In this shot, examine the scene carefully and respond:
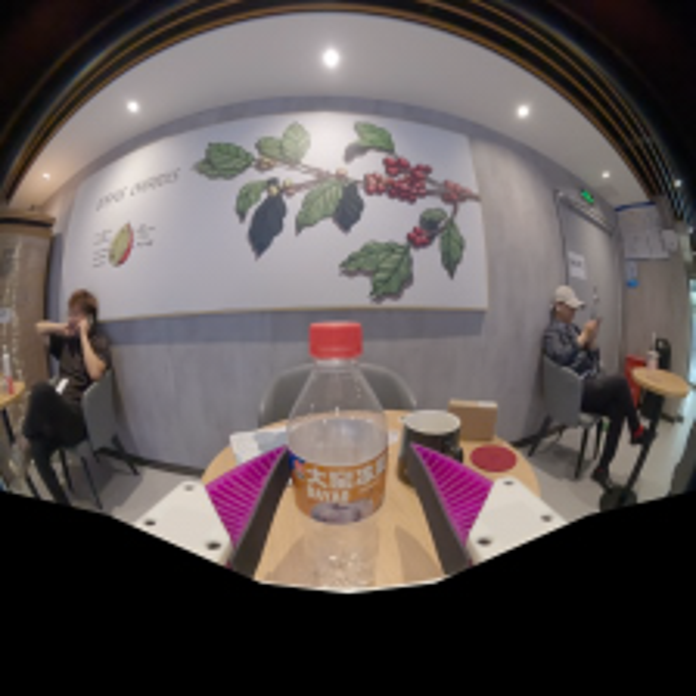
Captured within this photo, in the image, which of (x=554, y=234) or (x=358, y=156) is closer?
(x=358, y=156)

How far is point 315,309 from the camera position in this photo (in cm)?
132.8

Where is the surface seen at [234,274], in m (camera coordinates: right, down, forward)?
(-0.564, -0.356, 1.240)

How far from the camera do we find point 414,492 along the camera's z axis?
1.145 feet

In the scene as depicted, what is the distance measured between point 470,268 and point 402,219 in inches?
19.02

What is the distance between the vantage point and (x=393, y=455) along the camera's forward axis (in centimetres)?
45.6

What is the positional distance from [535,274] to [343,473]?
1.992 m

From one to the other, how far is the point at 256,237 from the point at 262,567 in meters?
1.335

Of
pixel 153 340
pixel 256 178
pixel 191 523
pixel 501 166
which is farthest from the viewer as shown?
pixel 501 166

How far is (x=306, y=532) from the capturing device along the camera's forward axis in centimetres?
16.6

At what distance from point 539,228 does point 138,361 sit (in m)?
2.838

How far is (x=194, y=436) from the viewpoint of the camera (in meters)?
1.376

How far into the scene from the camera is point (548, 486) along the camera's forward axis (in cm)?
118.2

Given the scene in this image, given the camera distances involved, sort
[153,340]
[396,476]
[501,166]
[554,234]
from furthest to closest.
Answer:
1. [554,234]
2. [501,166]
3. [153,340]
4. [396,476]

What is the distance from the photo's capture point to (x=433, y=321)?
56.51 inches

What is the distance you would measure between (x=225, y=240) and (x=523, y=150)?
7.632 feet

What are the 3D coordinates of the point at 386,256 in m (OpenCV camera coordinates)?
(0.198, -0.459, 1.327)

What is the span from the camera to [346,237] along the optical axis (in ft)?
4.220

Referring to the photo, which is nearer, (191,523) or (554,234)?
(191,523)

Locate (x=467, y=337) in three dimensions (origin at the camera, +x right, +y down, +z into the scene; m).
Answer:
(0.699, -0.054, 1.483)

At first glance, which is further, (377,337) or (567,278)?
(567,278)

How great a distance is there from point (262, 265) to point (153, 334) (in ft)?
2.485

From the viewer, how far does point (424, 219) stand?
132.4 cm
